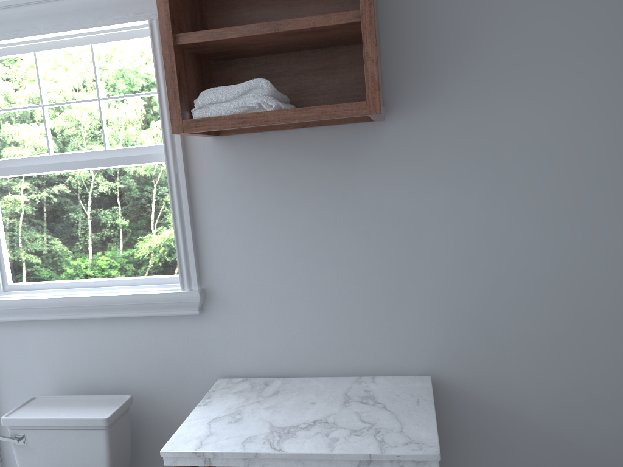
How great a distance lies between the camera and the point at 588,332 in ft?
6.24

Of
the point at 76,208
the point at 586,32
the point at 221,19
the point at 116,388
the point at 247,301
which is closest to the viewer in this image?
the point at 586,32

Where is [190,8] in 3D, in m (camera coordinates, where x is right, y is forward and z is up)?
(-0.40, 1.78, 0.75)

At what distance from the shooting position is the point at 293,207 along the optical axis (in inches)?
79.2

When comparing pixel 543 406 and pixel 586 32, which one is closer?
pixel 586 32

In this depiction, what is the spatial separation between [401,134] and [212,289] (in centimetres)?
93

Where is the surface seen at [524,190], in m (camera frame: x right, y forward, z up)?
(0.74, 1.87, 0.15)

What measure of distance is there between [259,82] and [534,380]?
1.42 m

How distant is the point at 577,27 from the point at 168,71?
1.33 meters

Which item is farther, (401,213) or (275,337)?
(275,337)

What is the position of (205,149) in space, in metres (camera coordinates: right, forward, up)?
(-0.40, 2.04, 0.32)

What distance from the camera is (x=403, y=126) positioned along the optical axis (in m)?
1.90

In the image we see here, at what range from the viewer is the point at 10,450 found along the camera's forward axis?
2385mm

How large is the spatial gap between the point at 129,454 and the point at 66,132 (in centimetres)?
1316

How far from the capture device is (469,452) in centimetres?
204

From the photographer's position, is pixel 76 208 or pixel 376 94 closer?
pixel 376 94

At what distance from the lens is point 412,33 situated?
1852 millimetres

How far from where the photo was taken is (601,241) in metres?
1.85

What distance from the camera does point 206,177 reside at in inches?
80.7

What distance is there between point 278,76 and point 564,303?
129 centimetres

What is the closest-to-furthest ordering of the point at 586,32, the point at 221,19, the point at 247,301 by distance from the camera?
1. the point at 586,32
2. the point at 221,19
3. the point at 247,301

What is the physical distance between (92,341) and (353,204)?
1.23 m

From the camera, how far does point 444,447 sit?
2.05 m
